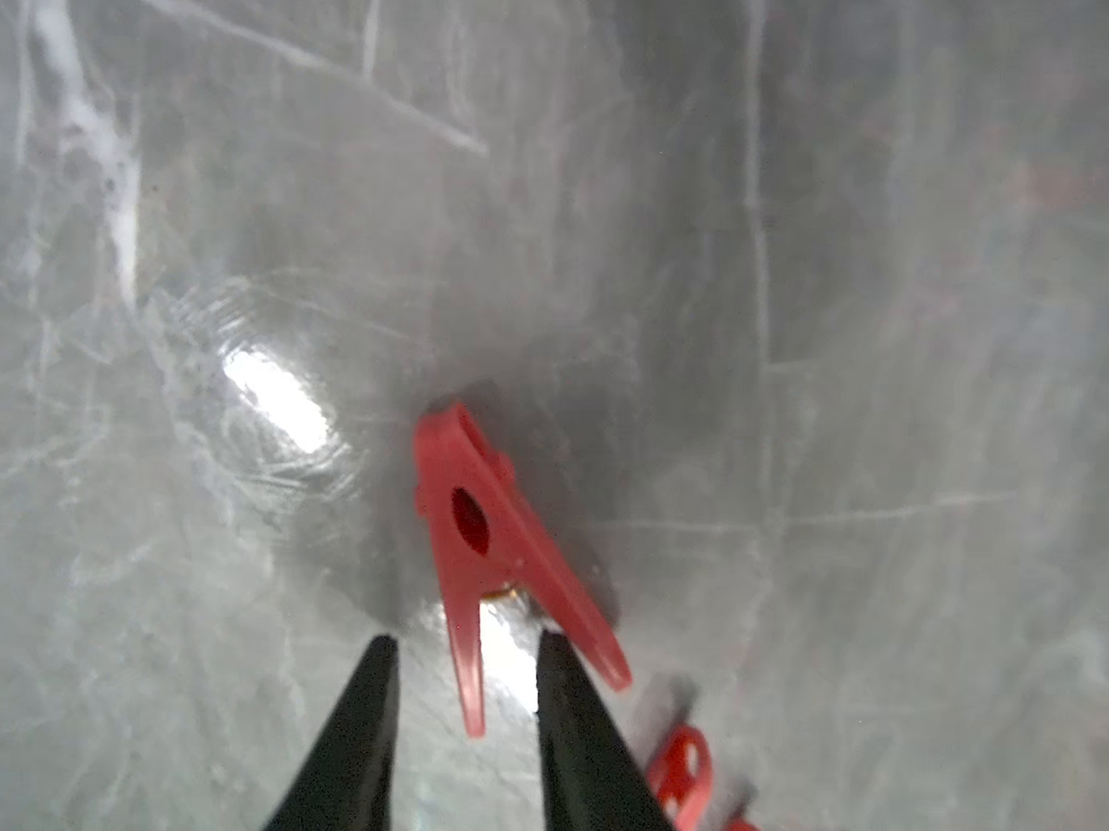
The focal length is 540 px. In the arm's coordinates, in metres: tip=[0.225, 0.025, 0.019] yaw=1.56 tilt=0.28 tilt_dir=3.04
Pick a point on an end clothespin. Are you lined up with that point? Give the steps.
End clothespin: pixel (481, 522)
Going straight down, the gripper lands at: (477, 647)
Offset right in the picture ≈ 0.001 m
Offset up in the picture ≈ 0.023 m
Picture right, in the arm's axes = (cos(yaw), sin(yaw)) = (cos(1.56), sin(1.56)) = (0.011, 1.000)
Picture up, in the arm's axes = (-sin(yaw), cos(yaw)) = (-1.000, 0.011)
Move = offset right × picture right + offset up × picture up = 0.001 × (0.011, 1.000) + 0.023 × (-1.000, 0.011) = (-0.023, 0.001) m
Target = tip + move = (0.225, 0.025) + (-0.023, 0.001) = (0.202, 0.026) m
Length of the move = √((-0.023)² + 0.001²) = 0.023 m
Lined up (within 0.02 m)? 0.023 ≥ 0.02, so no
